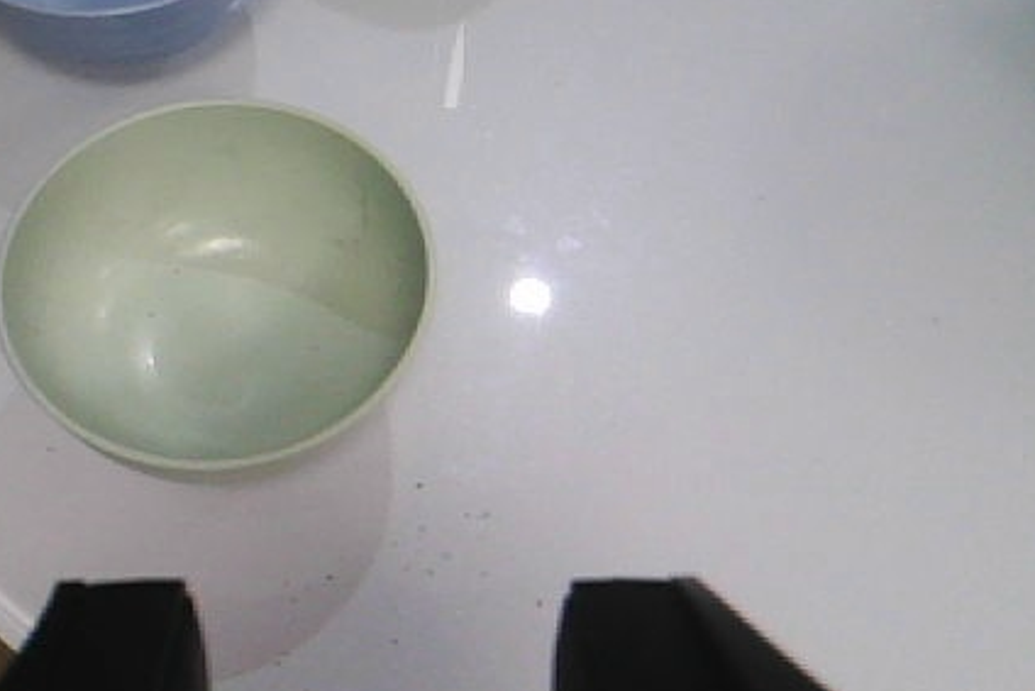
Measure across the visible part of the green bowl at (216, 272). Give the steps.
Physical size ≈ 11.9 cm
Edges: (213, 103), (213, 470)
Size in pixels = 470 - 103 = 367 px
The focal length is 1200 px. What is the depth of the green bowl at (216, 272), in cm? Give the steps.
Distance = focal length * physical size / size in pixels = 1200 * 11.9 / 367 = 38.9 cm
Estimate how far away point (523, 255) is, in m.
0.441
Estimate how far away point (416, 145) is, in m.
0.465
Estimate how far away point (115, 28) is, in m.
0.428
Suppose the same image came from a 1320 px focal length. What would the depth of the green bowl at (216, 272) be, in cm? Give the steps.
Distance = focal length * physical size / size in pixels = 1320 * 11.9 / 367 = 42.8 cm
